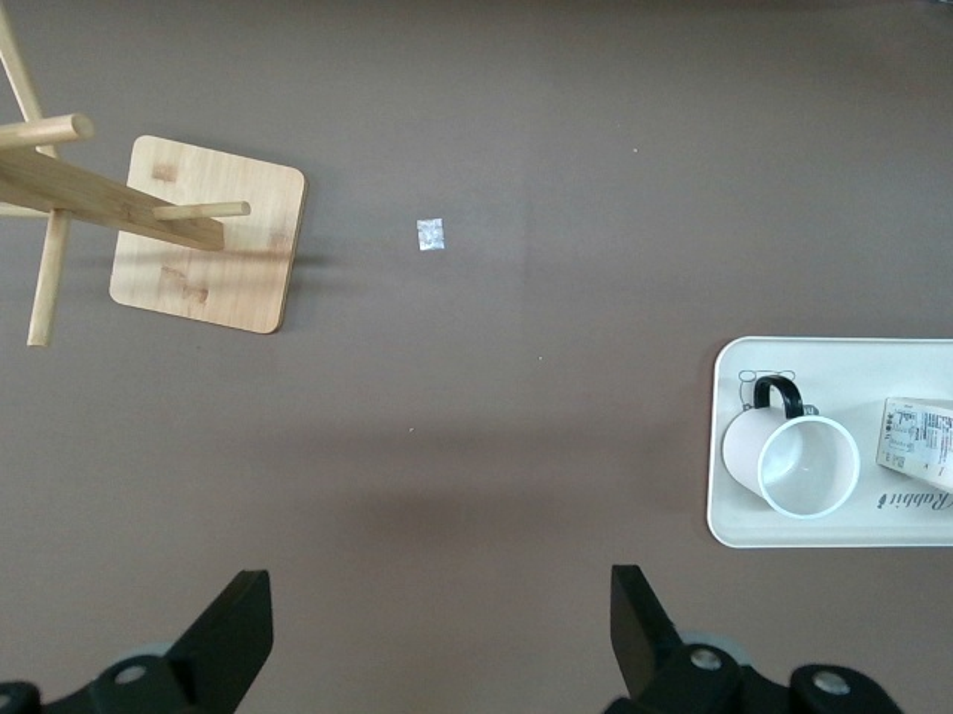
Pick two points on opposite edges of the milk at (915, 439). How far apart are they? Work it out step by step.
Real size ≈ 7.7 cm
Opposite edges: (914, 477), (918, 399)
Size in the image = √((918 - 914)² + (477 - 399)²) = 78 px
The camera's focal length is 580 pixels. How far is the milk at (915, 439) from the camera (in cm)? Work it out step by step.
Depth = focal length × real size / size in the image = 580 × 7.7 / 78 = 57.3 cm
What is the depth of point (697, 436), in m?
0.593
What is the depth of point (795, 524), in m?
0.600
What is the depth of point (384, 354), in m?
0.570
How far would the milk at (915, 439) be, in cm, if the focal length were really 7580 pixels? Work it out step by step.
Depth = focal length × real size / size in the image = 7580 × 7.7 / 78 = 748.3 cm
